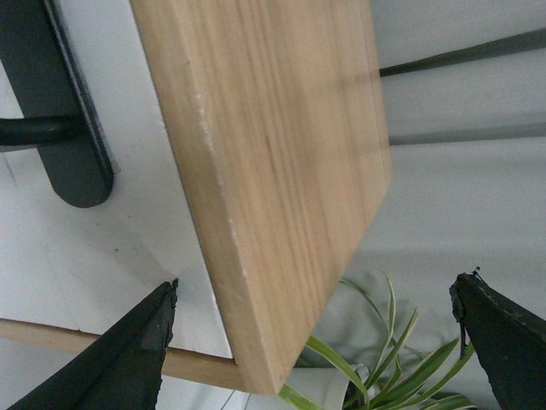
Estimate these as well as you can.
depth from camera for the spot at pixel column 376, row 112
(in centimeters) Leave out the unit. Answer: 26.2
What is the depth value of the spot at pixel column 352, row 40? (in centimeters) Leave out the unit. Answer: 21.0
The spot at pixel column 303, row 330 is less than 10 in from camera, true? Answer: Yep.
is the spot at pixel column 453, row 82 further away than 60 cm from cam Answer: Nope.
